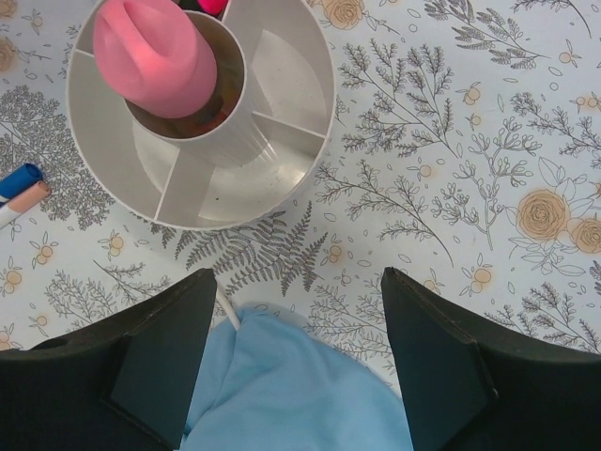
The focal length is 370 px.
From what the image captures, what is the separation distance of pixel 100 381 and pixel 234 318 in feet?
0.738

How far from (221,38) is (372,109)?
146mm

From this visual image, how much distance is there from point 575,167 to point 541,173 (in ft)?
0.085

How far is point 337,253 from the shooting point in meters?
0.292

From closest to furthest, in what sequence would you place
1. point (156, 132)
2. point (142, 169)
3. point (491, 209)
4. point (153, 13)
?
point (153, 13)
point (156, 132)
point (142, 169)
point (491, 209)

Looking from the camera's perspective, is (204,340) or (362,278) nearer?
(204,340)

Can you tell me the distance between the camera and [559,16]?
0.278 metres

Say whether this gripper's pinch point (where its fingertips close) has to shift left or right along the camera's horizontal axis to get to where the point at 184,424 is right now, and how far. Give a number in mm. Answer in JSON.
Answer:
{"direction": "left", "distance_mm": 35}

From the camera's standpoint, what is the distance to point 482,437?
0.233 ft

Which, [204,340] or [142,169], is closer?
[204,340]

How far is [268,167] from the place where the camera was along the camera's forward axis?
288mm

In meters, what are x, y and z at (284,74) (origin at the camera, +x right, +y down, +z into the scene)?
(-0.013, -0.121, 0.287)

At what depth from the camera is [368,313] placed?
0.961 feet

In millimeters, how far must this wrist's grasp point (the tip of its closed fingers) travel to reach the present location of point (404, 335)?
48

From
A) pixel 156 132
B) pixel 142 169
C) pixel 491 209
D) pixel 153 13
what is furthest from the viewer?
pixel 491 209

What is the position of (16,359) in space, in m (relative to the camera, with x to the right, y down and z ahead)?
(-0.038, 0.017, 0.049)

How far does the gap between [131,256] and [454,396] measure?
0.279m

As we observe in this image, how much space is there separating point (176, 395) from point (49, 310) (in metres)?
0.265

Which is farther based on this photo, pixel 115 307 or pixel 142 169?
pixel 115 307

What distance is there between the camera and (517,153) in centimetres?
28.3

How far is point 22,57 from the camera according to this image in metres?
0.298

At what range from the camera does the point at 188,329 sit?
0.383ft

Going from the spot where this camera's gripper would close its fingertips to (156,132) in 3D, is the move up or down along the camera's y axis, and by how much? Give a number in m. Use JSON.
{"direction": "up", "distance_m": 0.065}

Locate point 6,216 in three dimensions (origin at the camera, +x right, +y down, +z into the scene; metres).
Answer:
(-0.239, -0.011, 0.296)

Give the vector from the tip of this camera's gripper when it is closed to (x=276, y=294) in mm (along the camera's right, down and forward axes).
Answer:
(-18, 33, 147)

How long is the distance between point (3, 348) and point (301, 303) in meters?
0.255

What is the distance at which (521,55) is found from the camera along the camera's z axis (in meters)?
0.280
